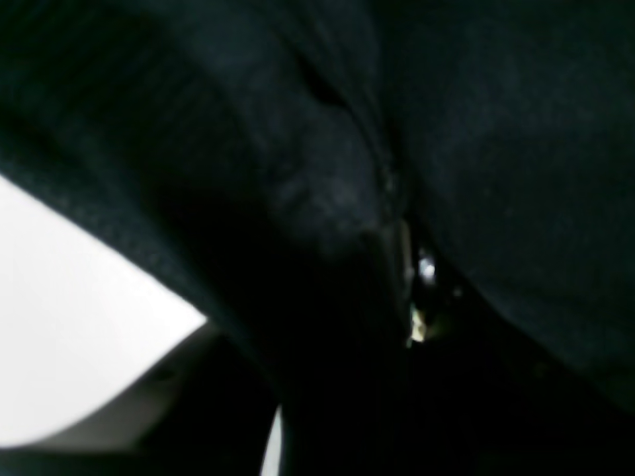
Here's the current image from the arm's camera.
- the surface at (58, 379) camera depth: 17.1 cm
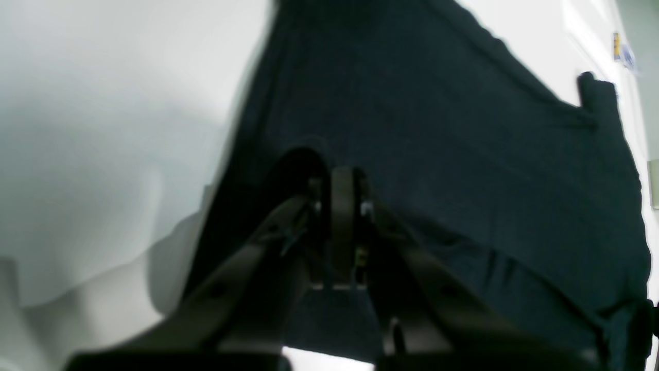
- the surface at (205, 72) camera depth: 15.4 cm
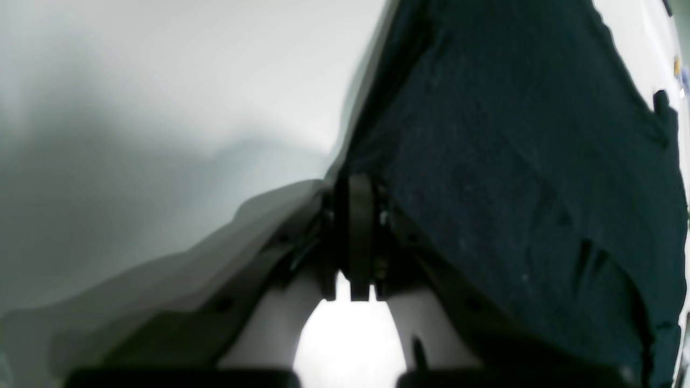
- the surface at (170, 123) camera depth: 10.3 cm
